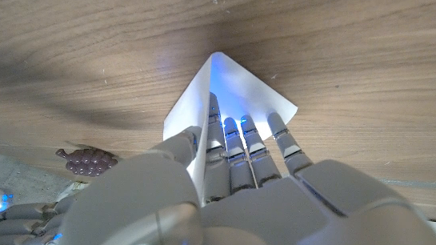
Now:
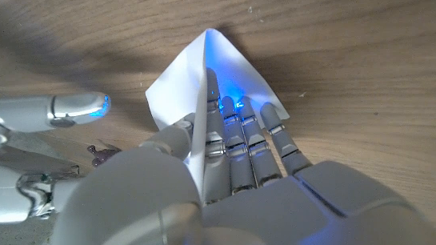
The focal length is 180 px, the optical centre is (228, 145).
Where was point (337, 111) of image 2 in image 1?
[305, 87]
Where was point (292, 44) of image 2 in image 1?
[260, 32]
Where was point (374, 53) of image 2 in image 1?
[333, 36]
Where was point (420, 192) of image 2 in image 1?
[372, 141]
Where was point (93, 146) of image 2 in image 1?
[62, 150]
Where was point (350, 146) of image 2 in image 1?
[317, 114]
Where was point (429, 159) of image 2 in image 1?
[377, 116]
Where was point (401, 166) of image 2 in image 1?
[357, 124]
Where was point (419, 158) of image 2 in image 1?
[370, 117]
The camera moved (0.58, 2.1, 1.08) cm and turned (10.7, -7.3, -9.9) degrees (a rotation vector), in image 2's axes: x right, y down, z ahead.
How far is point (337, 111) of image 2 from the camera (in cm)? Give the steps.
Same point in image 1: (305, 87)
Lens distortion: small, but non-square pixels can throw off triangulation
Depth: about 14.2 cm
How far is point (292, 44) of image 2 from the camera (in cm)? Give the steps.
Same point in image 1: (260, 32)
Lens distortion: small, but non-square pixels can throw off triangulation
Depth: about 12.4 cm
